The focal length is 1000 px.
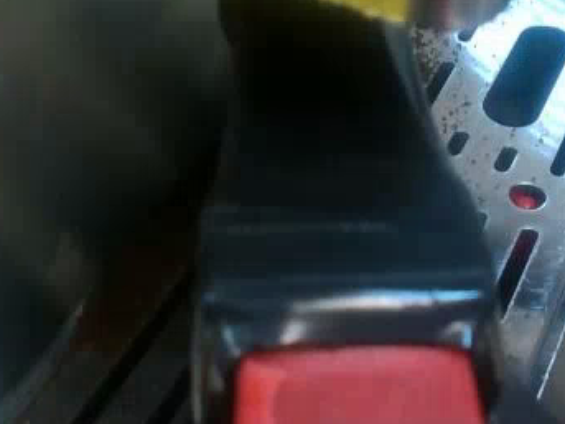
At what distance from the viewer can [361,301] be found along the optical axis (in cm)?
8.1

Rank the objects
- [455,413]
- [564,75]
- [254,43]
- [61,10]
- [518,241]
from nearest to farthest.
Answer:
[455,413] → [254,43] → [61,10] → [518,241] → [564,75]

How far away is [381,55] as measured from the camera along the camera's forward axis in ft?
0.343

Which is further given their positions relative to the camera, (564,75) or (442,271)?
(564,75)

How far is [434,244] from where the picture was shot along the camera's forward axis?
3.35 inches

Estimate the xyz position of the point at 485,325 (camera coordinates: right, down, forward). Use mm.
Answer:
(17, 10, 83)

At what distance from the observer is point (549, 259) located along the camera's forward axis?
10.97 inches

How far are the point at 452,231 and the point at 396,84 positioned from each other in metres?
0.021

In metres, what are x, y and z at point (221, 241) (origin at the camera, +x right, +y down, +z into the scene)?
(-0.005, 0.003, 0.085)

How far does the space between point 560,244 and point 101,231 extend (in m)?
0.128

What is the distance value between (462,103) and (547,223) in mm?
56

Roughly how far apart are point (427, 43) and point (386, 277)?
0.272m

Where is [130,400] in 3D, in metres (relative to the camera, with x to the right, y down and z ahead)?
(-0.037, 0.046, 0.248)

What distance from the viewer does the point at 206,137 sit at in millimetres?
305

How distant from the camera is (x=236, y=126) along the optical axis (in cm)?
9.8

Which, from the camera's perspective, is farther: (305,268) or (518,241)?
(518,241)

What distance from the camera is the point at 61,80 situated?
0.224m

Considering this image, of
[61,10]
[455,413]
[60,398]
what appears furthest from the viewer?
[60,398]

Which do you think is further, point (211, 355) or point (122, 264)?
point (122, 264)

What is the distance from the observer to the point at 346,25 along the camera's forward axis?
0.110 metres

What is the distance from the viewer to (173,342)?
0.259m

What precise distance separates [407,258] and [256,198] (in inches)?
0.58

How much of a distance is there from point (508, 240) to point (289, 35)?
18.7cm
